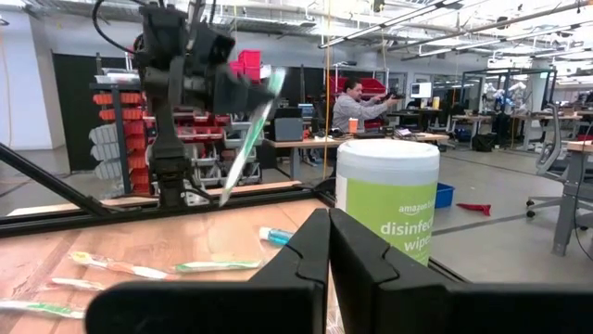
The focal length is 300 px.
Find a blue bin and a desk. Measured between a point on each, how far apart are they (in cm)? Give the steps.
Blue bin: at (446, 195), depth ≈ 311.5 cm
Desk: at (306, 144), depth ≈ 237.8 cm
Gap across the image ≈ 155.6 cm
Depth gap = 311.5 - 237.8 = 73.7 cm
Distance = sqrt(gap across the image^2 + depth gap^2) = sqrt(155.6^2 + 73.7^2) = 172.2 cm
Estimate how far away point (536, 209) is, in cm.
306.3
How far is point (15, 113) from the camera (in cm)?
419.2
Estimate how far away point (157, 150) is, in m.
0.636
